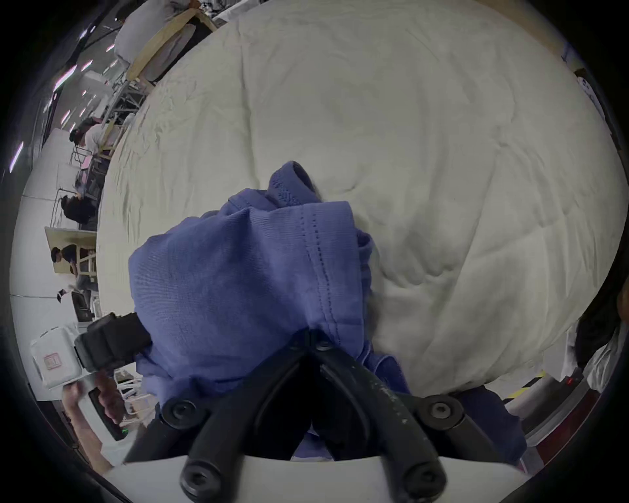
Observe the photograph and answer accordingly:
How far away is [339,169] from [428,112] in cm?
7.1

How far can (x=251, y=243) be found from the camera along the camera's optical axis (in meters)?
0.07

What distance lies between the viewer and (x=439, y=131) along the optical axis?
78 mm

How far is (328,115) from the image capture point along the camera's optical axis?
0.10m

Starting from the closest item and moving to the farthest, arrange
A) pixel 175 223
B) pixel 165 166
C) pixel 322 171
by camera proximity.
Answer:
pixel 322 171
pixel 175 223
pixel 165 166

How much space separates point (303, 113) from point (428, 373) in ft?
0.61

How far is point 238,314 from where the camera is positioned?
7.7 centimetres

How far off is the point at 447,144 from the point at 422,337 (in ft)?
0.36

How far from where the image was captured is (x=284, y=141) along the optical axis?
11.1 centimetres

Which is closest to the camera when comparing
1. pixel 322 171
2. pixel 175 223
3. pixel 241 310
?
pixel 241 310

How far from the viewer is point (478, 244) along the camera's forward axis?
7.3cm

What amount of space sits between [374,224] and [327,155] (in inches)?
1.97

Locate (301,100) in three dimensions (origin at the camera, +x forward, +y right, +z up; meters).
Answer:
(0.108, -0.010, 0.113)

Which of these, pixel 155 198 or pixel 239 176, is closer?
pixel 239 176

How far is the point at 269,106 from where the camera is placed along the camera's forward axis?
11.8cm

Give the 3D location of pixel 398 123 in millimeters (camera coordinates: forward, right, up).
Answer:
(86, 50, 76)

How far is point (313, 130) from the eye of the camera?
0.10 meters

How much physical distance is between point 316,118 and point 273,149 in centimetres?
3.7

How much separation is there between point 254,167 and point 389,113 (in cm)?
9.6

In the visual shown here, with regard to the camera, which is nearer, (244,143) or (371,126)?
(371,126)

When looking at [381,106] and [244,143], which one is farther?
[244,143]

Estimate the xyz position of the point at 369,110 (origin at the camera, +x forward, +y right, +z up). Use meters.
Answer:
(0.092, 0.034, 0.090)

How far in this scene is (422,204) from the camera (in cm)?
8.3
